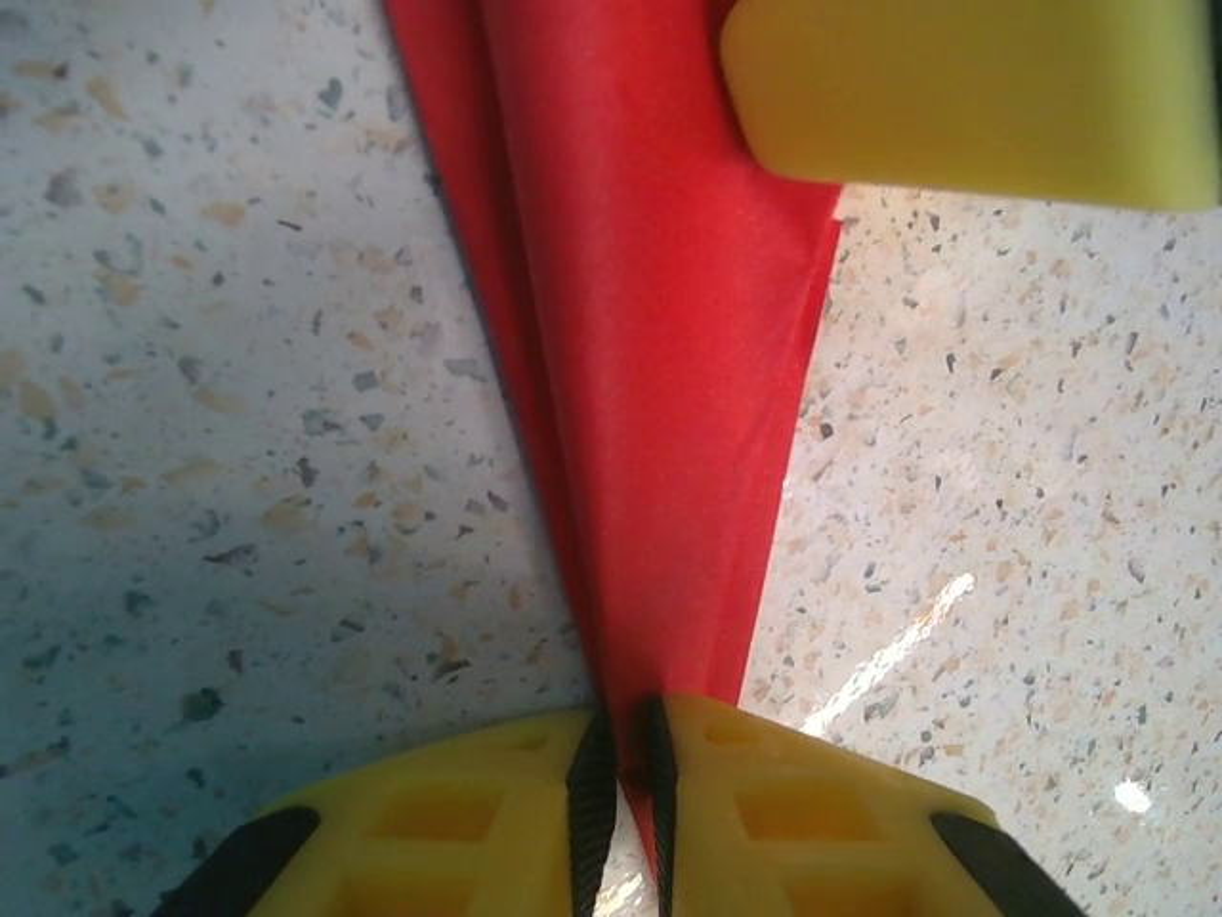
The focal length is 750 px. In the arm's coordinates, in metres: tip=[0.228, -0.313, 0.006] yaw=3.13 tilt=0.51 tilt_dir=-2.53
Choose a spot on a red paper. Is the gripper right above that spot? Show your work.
Red paper: at (652, 272)
Where the gripper would land: (621, 730)
Gap right in the image ≈ -0.001 m
Gap up in the image ≈ 0.056 m
Image right, in the arm's axes = (cos(yaw), sin(yaw)) = (cos(3.13), sin(3.13)) = (-1.000, 0.012)
Image up, in the arm's axes = (-sin(yaw), cos(yaw)) = (-0.012, -1.000)
Move = gap right × image right + gap up × image up = -0.001 × (-1.000, 0.012) + 0.056 × (-0.012, -1.000) = (0.000, -0.056) m
Target = tip + move = (0.228, -0.313) + (0.000, -0.056) = (0.228, -0.369) m
Length of the move = √(0.000² + (-0.056)²) = 0.056 m
Lined up (within 0.02 m)? 0.056 ≥ 0.02, so no
